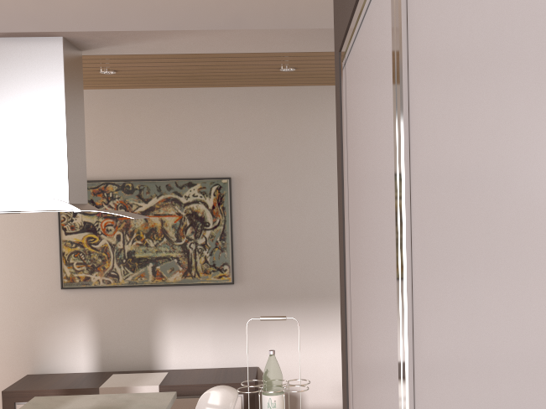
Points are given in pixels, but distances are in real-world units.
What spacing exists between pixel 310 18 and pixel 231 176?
9.88ft

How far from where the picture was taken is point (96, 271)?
18.4 feet

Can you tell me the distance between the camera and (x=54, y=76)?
2751mm

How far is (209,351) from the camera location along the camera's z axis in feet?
18.4

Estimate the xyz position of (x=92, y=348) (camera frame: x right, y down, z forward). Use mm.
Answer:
(-1344, 1077, 5621)

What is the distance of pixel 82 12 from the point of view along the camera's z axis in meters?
2.67

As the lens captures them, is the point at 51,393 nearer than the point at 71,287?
Yes

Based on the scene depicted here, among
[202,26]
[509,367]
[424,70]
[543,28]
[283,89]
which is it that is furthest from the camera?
[283,89]

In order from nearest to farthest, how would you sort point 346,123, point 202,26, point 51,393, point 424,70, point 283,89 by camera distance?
point 424,70, point 346,123, point 202,26, point 51,393, point 283,89

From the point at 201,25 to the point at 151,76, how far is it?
8.32ft

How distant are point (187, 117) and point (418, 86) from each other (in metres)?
5.15

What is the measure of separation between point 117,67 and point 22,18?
6.96 ft

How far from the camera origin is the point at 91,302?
5.62 meters

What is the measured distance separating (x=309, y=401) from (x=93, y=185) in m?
2.29

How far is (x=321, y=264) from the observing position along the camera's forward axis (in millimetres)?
5591

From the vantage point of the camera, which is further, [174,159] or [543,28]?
[174,159]

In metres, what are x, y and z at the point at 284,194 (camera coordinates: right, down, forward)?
(0.09, -0.08, 5.60)

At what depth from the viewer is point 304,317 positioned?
559 centimetres

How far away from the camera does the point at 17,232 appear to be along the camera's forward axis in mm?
5634

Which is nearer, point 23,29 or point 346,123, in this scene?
point 346,123

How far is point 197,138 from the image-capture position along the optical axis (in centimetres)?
561

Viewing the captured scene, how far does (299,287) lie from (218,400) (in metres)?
1.76

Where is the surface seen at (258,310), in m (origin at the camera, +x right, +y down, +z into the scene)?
(-0.11, 0.80, 5.60)
